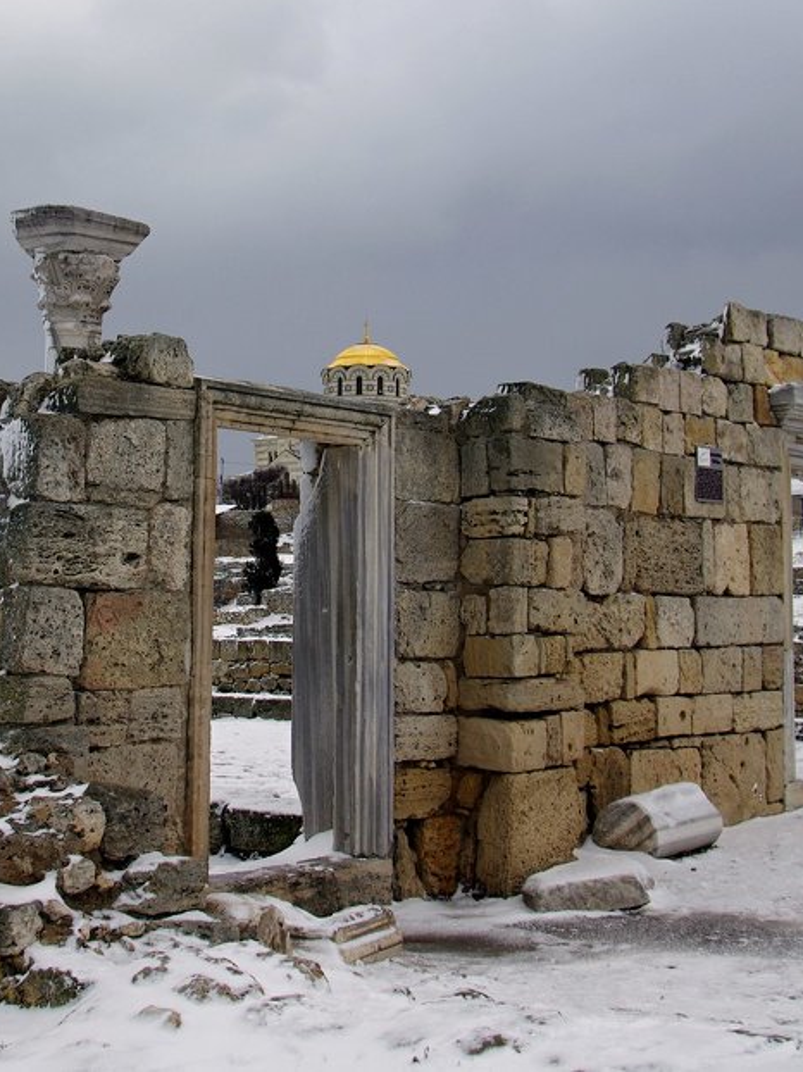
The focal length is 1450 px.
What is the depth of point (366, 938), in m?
6.512
